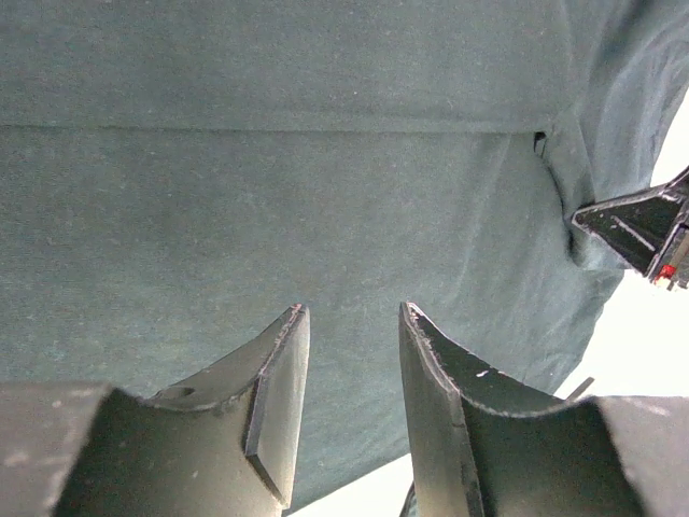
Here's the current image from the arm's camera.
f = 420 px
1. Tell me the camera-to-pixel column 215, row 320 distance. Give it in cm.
19.3 cm
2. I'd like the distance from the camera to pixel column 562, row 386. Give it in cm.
51.5 cm
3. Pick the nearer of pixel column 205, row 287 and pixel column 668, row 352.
Pixel column 205, row 287
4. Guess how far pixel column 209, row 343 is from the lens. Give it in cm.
19.6 cm
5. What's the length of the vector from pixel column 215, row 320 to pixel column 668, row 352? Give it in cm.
78.4 cm
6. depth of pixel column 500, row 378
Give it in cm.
8.3 cm
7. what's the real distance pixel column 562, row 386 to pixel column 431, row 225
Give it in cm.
37.6 cm
